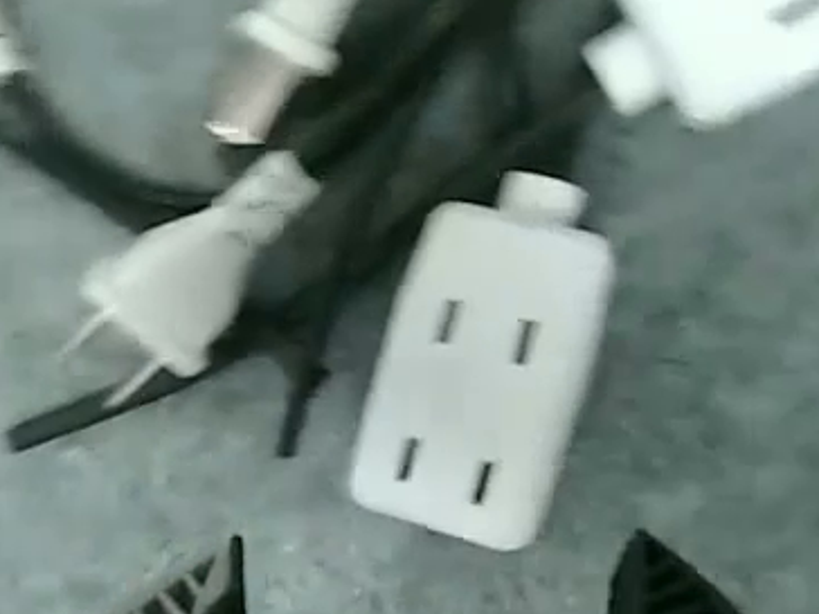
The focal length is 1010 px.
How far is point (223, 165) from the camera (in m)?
0.19
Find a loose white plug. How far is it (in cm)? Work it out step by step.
Location: (178, 282)
Opposite edges: (163, 222), (229, 324)
Apparent span = √((229 - 163)² + (324 - 222)²) = 121 px
Actual span ≈ 2.0 cm
Distance from the camera = focal length × actual span / apparent span = 1010 × 2.0 / 121 = 16.7 cm
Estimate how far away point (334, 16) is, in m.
0.16
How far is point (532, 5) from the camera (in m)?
0.17
